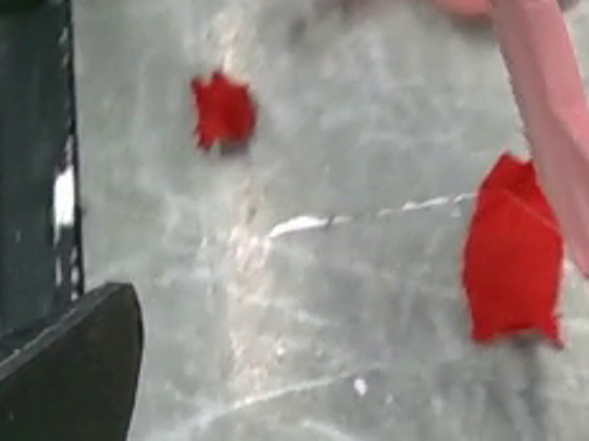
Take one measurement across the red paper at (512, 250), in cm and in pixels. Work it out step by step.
True size ~ 8.6 cm
Endpoints: (510, 336), (516, 160)
Size in pixels = sqrt((516 - 510)**2 + (336 - 160)**2) = 176 px
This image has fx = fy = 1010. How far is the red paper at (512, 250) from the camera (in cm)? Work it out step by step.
Distance = focal length * true size / size in pixels = 1010 * 8.6 / 176 = 49.4 cm
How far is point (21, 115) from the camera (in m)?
0.54
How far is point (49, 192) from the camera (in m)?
0.53
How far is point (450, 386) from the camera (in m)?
0.48
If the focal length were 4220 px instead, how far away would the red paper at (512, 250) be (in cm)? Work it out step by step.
Distance = focal length * true size / size in pixels = 4220 * 8.6 / 176 = 206.2 cm
